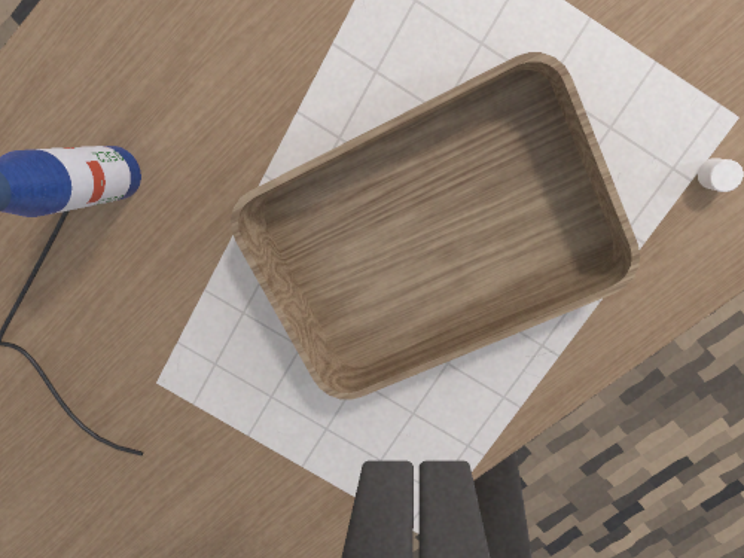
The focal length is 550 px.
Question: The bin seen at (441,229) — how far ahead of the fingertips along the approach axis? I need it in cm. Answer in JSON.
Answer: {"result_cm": 33.8}

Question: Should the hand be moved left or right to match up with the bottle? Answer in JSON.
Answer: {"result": "left"}

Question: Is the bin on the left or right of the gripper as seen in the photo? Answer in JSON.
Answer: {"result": "right"}

